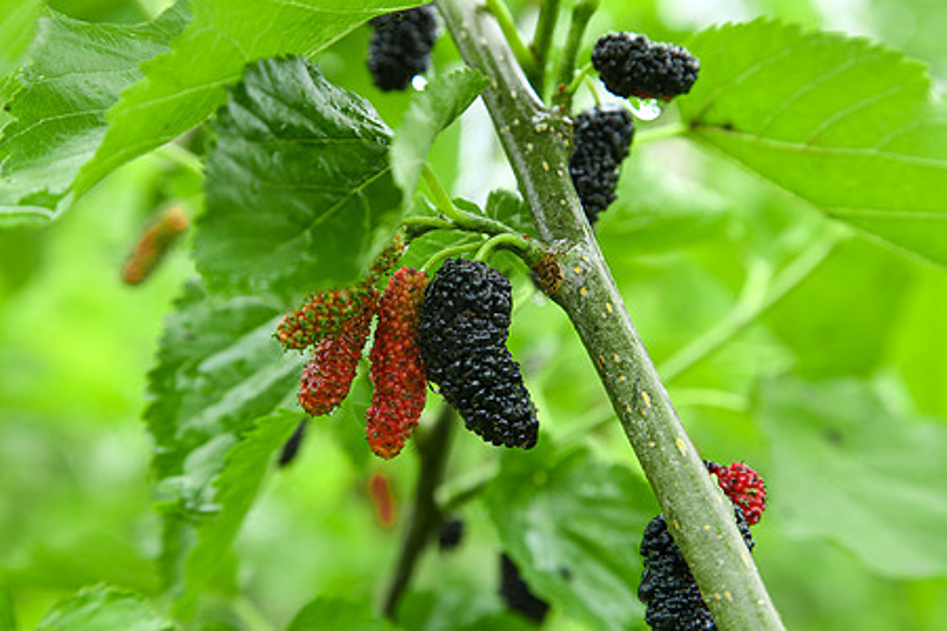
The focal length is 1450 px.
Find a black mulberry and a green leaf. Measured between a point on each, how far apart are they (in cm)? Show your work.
Black mulberry: at (476, 352), depth ≈ 19.2 cm
Green leaf: at (295, 184), depth ≈ 18.7 cm
Difference in the image plane ≈ 3.2 cm
Depth difference = 19.2 - 18.7 = 0.5 cm
Straight-line distance = √(difference in the image plane² + depth difference²) = √(3.2² + 0.5²) = 3.2 cm
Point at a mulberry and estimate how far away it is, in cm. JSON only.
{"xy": [396, 364], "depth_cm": 19.6}
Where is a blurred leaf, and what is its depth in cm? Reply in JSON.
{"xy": [211, 396], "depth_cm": 27.4}
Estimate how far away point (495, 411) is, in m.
0.192
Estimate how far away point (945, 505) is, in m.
0.359
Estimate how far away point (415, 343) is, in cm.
19.9
